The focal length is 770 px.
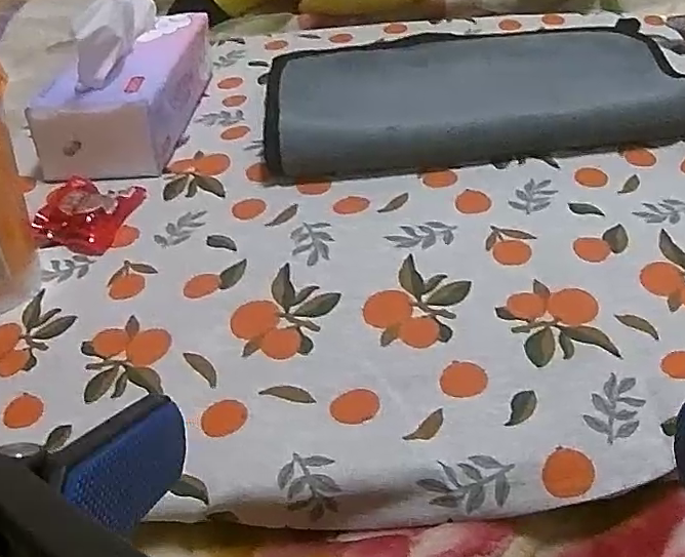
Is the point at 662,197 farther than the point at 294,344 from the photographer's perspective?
Yes

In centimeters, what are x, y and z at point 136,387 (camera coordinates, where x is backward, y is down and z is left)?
(-33.4, 4.9, 9.3)

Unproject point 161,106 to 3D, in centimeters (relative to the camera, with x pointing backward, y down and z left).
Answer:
(-47.2, -10.8, 11.7)

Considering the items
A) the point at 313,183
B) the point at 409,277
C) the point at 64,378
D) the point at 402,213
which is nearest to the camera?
the point at 64,378

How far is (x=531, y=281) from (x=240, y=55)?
14.43 inches

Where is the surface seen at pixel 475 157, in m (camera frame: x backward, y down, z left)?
(-0.456, -0.073, -0.080)

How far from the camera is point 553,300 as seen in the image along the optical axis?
35.4cm

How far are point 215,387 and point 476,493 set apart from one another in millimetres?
124

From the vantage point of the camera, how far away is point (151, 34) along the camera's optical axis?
1.733 ft

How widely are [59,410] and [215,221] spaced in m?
0.15

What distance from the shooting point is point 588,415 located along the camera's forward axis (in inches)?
11.69

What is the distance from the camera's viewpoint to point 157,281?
0.40 m

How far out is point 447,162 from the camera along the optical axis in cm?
45.4

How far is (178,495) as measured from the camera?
0.954 ft

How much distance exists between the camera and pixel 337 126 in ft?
1.50

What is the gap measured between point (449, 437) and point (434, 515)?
33 mm

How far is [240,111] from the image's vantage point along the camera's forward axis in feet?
1.78

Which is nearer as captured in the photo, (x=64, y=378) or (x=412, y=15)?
(x=64, y=378)

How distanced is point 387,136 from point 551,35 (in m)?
0.22

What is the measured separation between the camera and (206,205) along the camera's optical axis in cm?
44.9

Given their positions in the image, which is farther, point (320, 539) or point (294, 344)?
point (294, 344)

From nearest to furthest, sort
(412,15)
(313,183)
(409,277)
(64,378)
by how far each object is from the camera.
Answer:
(64,378)
(409,277)
(313,183)
(412,15)

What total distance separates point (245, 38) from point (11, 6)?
1.195ft
